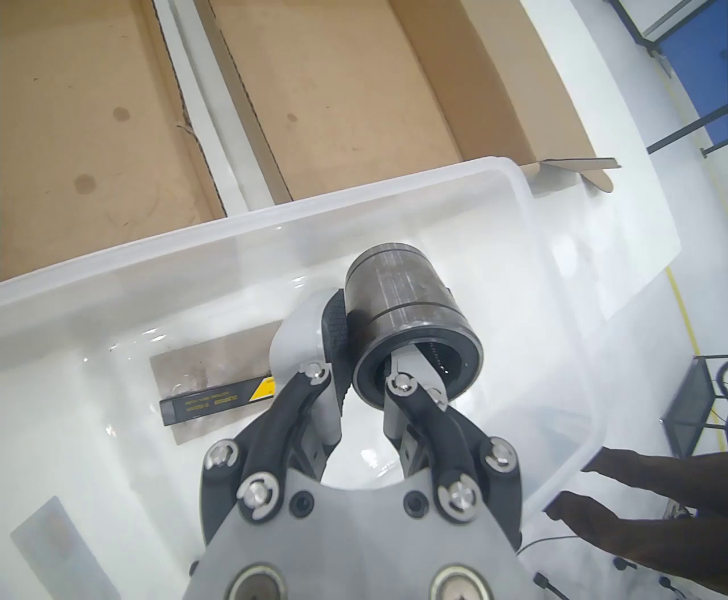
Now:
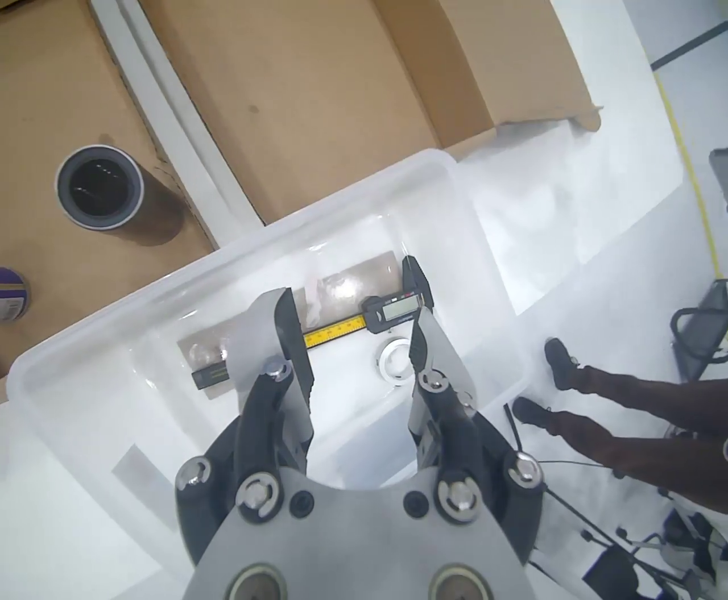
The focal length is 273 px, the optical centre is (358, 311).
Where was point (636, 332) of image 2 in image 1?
[627, 407]
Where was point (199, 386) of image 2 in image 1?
[166, 421]
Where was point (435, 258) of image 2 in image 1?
[466, 294]
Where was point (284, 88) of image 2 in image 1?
[323, 105]
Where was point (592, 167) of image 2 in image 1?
[606, 226]
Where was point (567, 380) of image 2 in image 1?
hidden
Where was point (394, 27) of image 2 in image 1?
[433, 73]
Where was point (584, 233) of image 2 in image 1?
[605, 288]
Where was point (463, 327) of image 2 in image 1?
[496, 377]
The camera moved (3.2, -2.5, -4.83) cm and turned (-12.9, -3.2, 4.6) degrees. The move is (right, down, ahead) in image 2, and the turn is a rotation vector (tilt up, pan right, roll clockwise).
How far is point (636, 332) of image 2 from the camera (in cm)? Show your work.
In image 1: (627, 407)
Lens distortion: too large to triangulate
Depth by eye ≈ 144.9 cm
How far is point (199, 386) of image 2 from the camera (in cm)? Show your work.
In image 1: (166, 421)
Lens distortion: too large to triangulate
Depth by eye ≈ 23.1 cm
